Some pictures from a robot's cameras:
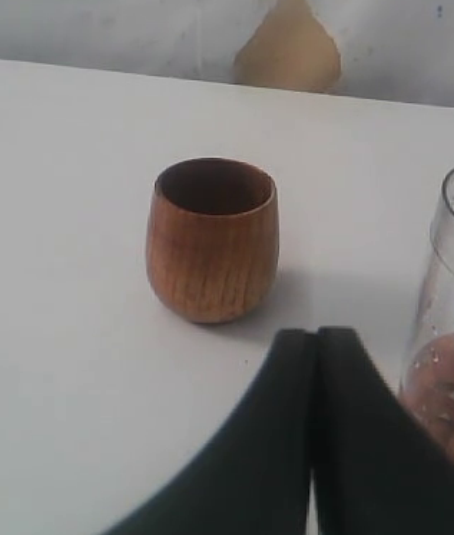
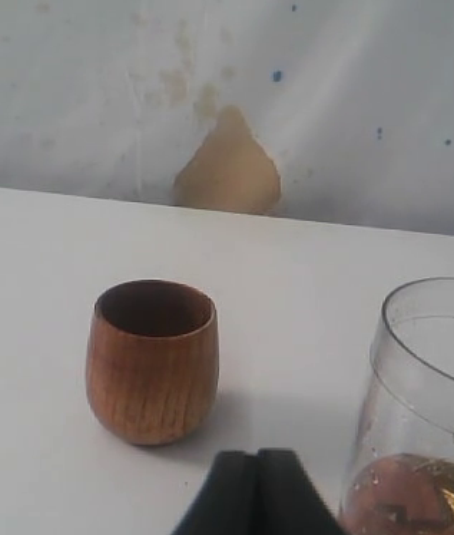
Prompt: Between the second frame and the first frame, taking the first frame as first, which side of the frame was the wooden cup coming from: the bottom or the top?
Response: The top.

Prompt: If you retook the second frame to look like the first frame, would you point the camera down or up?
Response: Down.

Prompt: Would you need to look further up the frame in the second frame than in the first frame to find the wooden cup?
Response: No.

